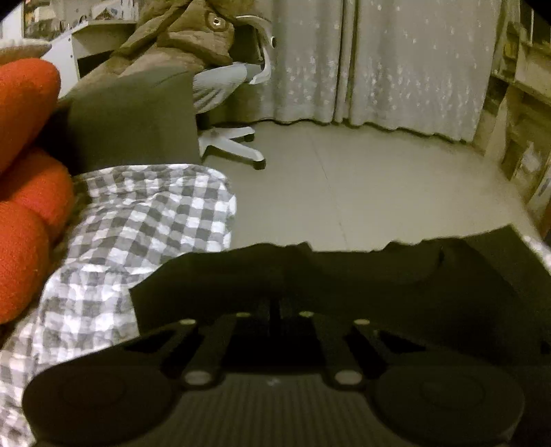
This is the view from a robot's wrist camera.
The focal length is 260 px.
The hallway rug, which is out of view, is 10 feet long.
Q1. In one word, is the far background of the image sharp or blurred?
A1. Blurred

Q2. Say the depth of the black garment @ 378,281.
A2. 18.1 cm

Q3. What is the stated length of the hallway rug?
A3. The hallway rug is stated to be 10 feet long.

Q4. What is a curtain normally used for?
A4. Blocking light and providing privacy

Q5. distance from camera to the white-based office chair @ 234,144?
A5. 101.1 cm

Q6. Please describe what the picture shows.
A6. The picture shows a black garment lying on a checked fabric surface beside rounded red objects, with a white-based chair and a pale curtain in the background and dark gripper parts in the foreground.

Q7. Could you check if pixel 58,302 is closer to the camera than 27 cm? Reply YES or NO.
A7. YES

